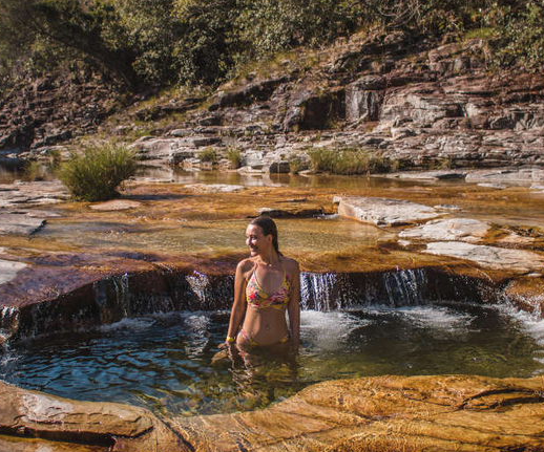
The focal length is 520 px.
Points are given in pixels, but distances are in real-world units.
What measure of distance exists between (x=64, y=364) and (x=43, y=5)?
28349mm

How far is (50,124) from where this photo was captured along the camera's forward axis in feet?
97.8

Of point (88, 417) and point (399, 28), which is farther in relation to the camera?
point (399, 28)

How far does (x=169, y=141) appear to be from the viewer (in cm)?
2030

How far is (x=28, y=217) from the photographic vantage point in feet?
22.5

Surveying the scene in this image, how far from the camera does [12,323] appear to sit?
3632 millimetres

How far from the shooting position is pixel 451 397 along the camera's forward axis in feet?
7.93

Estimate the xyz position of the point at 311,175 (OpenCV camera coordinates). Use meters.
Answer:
(1.09, -1.39, 14.50)

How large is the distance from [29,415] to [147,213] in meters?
5.53

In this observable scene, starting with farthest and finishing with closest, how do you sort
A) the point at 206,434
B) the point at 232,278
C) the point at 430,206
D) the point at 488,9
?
the point at 488,9 > the point at 430,206 > the point at 232,278 > the point at 206,434

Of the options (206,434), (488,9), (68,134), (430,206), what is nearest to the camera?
(206,434)

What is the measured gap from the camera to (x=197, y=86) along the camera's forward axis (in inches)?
1003

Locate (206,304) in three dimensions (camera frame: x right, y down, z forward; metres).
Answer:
(-0.57, 0.68, 4.52)

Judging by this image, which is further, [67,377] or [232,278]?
[232,278]

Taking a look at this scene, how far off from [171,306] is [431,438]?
289cm

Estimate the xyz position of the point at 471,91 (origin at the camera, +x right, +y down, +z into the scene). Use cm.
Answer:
(635, -429, 1671)

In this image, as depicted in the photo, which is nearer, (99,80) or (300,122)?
(300,122)

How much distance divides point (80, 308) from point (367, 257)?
2624mm

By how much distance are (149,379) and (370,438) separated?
1.64 metres

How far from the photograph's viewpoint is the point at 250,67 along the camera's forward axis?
23.7m

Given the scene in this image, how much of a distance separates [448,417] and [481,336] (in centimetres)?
194

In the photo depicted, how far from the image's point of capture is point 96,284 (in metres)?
4.11

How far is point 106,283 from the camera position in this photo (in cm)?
417
